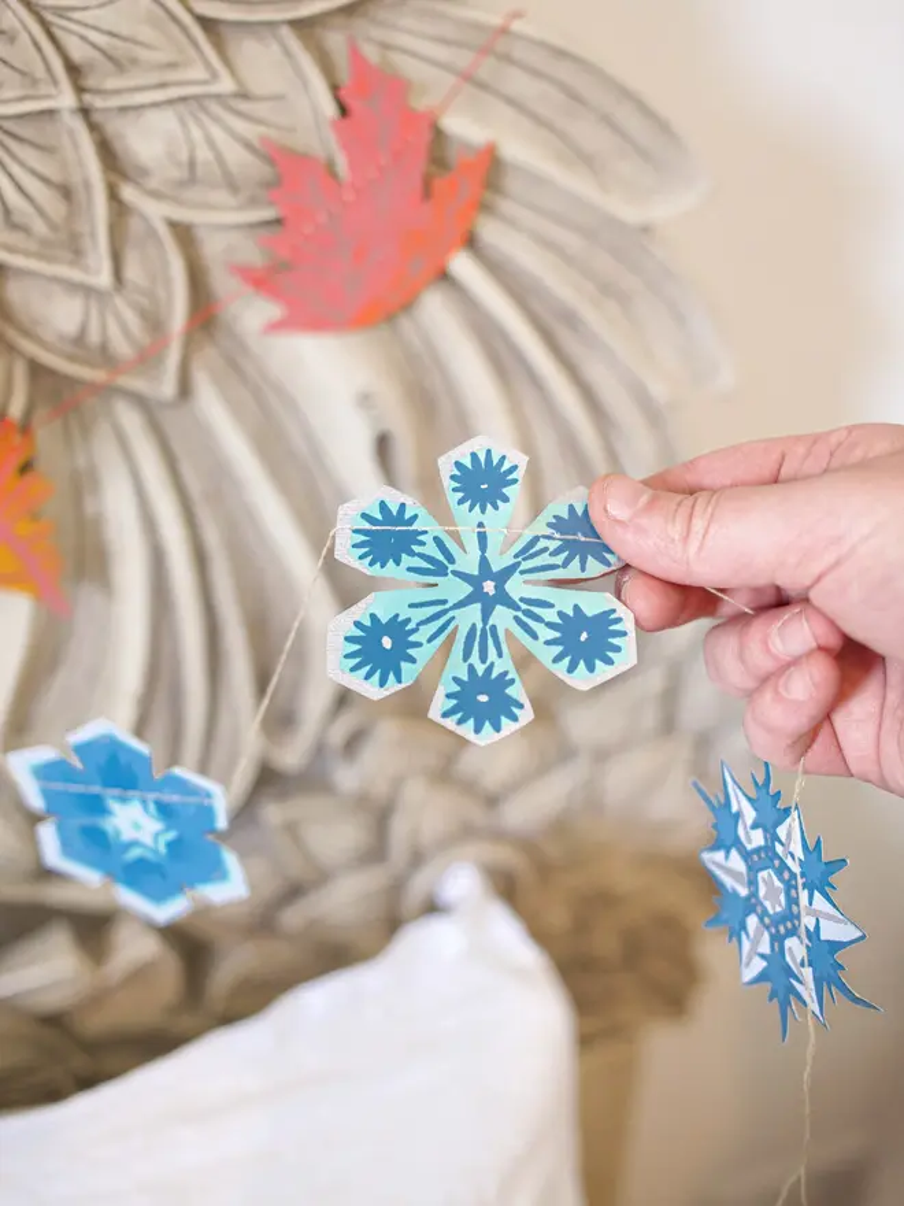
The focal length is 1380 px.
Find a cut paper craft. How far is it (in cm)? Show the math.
Position in the image: (475, 595)
Edges: (339, 559), (632, 617)
Size in the image = √((632 − 339)² + (617 − 559)²) = 299 px
Physical size ≈ 7.6 cm
Distance from the camera = focal length × physical size ÷ size in the image = 1380 × 7.6 ÷ 299 = 35.1 cm
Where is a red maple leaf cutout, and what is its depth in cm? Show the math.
Position in the image: (365, 213)
Edges: (304, 328), (419, 111)
Size in the image = √((419 − 304)² + (328 − 111)²) = 246 px
Physical size ≈ 8.0 cm
Distance from the camera = focal length × physical size ÷ size in the image = 1380 × 8.0 ÷ 246 = 44.9 cm
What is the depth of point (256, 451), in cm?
46.2
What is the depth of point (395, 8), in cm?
44.5
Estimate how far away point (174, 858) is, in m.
0.422
